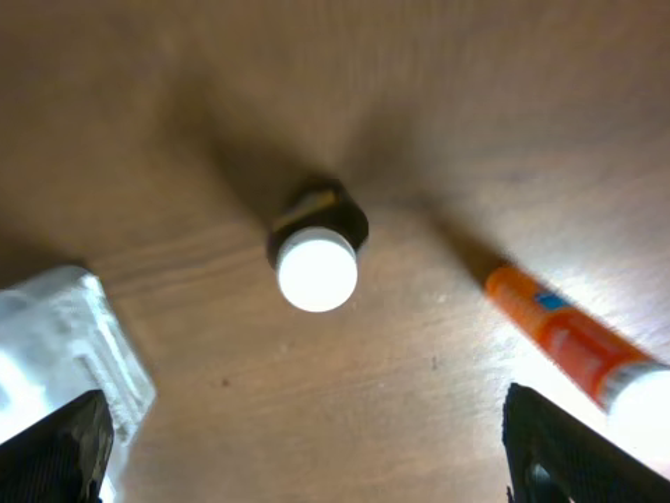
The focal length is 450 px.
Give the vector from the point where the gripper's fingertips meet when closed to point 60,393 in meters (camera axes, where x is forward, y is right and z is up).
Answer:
(0.111, -0.122, -0.034)

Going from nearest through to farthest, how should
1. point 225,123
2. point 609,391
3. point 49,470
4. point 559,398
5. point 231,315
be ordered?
point 49,470 < point 609,391 < point 225,123 < point 231,315 < point 559,398

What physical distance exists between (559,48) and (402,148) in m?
0.099

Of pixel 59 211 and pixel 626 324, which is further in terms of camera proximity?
pixel 626 324

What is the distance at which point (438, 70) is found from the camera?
0.853 feet

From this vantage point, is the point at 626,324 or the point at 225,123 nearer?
the point at 225,123

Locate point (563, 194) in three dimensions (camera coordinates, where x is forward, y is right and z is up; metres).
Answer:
(0.281, 0.134, 0.033)

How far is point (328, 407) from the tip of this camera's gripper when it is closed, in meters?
0.231

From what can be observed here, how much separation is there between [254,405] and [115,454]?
103mm

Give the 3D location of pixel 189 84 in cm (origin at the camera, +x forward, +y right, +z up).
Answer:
(25.5, -8.5, 9.7)

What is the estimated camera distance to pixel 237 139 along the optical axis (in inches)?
10.41

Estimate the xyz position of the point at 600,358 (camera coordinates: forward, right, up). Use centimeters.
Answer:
(18.3, 10.1, -4.1)

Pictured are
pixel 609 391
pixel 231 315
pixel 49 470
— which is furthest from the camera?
pixel 231 315

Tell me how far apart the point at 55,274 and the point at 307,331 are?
160mm

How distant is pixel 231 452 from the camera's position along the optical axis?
1.051 ft

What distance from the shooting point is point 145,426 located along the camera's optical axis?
0.313 metres

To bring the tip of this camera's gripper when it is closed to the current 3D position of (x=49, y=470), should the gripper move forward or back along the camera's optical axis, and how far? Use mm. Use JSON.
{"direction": "back", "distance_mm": 27}

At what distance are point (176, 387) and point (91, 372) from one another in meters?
0.080

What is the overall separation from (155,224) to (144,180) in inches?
1.09

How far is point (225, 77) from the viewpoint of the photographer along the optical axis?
10.06 inches

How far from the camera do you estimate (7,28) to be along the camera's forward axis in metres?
0.243

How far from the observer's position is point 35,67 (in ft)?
0.816

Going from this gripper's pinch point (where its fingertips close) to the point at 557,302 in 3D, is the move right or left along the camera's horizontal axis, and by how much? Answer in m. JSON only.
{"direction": "right", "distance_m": 0.117}

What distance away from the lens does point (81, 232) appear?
0.902ft

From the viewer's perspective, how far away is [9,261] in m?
0.278

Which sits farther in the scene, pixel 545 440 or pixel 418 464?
pixel 418 464

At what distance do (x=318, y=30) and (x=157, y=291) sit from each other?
187 mm
